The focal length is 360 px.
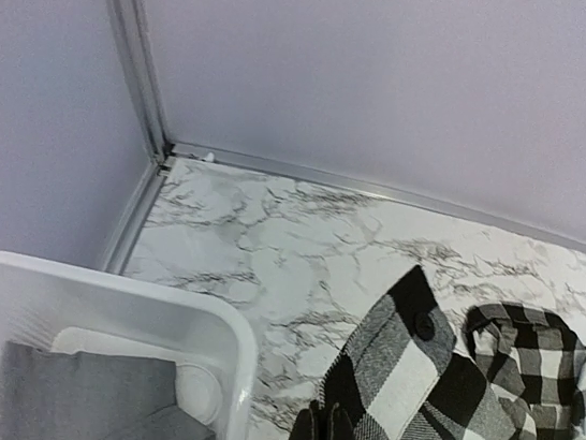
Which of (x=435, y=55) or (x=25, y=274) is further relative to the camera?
(x=435, y=55)

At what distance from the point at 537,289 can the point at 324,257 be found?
329 millimetres

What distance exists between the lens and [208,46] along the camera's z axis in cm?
40.4

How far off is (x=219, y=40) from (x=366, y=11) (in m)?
0.18

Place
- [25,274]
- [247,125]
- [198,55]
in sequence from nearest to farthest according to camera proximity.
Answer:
[25,274], [198,55], [247,125]

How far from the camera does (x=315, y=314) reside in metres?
0.42

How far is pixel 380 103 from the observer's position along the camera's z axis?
0.42 metres

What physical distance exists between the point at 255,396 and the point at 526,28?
485 mm

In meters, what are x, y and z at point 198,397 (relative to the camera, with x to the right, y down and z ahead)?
(-0.101, 0.181, 0.335)

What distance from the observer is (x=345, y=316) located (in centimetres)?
41.8

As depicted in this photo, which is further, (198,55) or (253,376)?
(198,55)

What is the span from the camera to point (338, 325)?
411mm

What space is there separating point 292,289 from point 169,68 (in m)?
0.33

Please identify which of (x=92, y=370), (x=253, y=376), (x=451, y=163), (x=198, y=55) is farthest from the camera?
(x=451, y=163)

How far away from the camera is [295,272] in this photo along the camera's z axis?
1.462 ft

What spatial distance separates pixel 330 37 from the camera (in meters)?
0.36

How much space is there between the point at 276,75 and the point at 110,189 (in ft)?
0.90

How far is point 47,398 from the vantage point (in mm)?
287

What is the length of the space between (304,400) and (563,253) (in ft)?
1.58

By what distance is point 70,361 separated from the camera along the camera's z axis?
1.044ft

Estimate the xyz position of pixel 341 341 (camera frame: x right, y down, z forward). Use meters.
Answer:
(0.056, 0.141, 0.401)

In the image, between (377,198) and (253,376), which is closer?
(253,376)

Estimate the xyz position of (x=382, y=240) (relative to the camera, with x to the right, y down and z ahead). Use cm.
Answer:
(12.1, 2.8, 47.7)
